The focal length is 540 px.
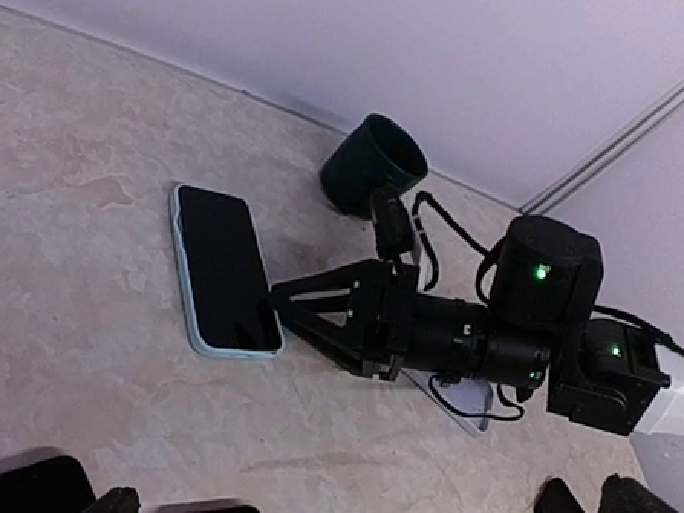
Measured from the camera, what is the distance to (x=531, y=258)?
0.329 m

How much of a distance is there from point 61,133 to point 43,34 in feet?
0.416

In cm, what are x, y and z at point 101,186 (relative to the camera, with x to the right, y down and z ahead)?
(-18.4, -5.3, 38.5)

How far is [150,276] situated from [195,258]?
0.122ft

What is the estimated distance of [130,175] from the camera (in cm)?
41.1

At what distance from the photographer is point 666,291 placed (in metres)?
0.820

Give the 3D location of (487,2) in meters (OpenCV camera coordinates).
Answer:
(0.175, -0.309, 0.592)

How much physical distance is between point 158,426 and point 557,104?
0.751 m

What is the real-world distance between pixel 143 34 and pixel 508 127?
0.560m

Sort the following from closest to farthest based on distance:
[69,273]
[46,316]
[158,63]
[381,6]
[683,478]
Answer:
[46,316] → [69,273] → [158,63] → [381,6] → [683,478]

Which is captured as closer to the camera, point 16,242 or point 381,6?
point 16,242

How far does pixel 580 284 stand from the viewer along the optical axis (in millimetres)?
330

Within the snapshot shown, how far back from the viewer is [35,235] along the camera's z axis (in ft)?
1.064

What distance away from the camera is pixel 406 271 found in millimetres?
365

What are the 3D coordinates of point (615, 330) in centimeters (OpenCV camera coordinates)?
(19.6, 5.3, 35.1)

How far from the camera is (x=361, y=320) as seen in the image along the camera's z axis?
1.193 feet

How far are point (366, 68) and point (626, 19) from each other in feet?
1.323

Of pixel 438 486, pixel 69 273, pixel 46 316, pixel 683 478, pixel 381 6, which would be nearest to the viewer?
pixel 46 316

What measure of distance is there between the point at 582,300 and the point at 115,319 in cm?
30.8

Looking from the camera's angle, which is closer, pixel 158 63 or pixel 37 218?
pixel 37 218

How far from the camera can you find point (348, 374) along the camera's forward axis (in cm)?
44.5

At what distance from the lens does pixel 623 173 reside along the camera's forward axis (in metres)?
0.924

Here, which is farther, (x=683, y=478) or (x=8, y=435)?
(x=683, y=478)
